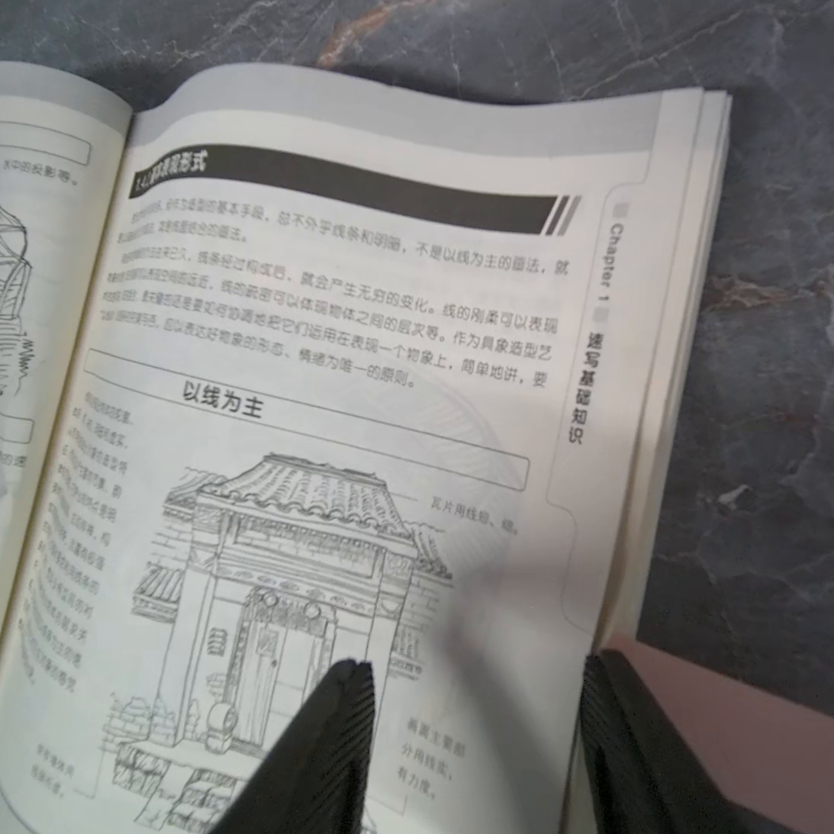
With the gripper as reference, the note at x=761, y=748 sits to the right.
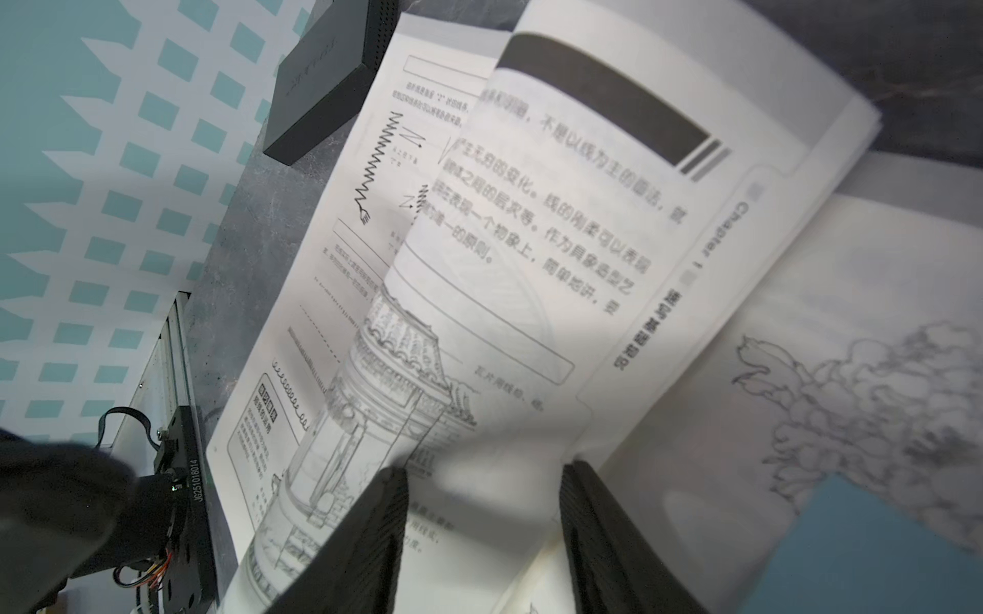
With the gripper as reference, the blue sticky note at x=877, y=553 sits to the right.
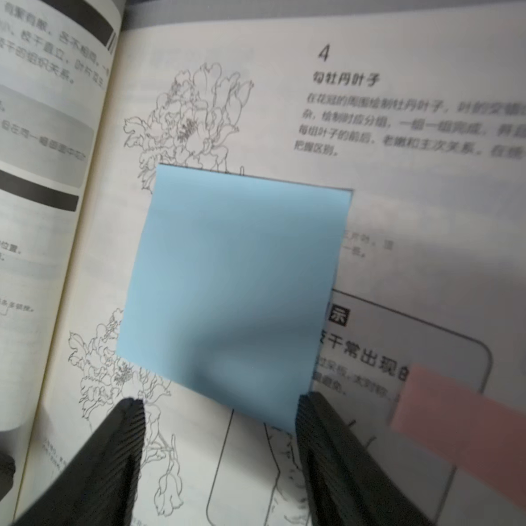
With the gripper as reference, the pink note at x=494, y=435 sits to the right.
